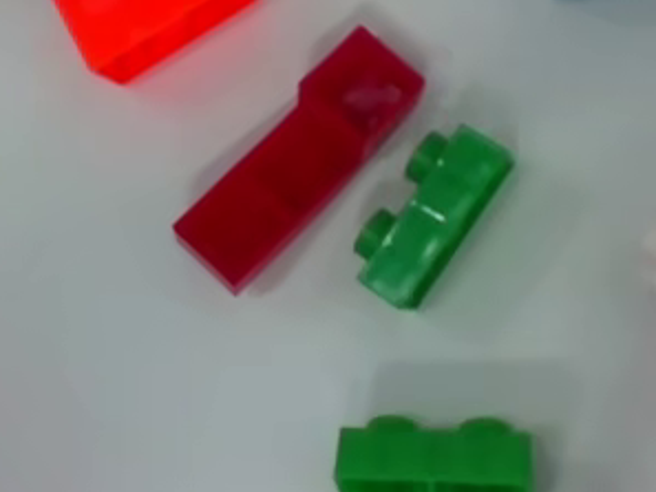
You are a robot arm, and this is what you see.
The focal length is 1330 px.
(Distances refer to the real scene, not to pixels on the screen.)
Input: Based on this photo, what's the distance between pixel (502, 323) and pixel (113, 197)?
Output: 2.9 inches
Input: How far back from the lens is pixel (440, 65)?
Output: 9.0 inches
Input: depth of pixel (206, 345)
Output: 9.2 inches
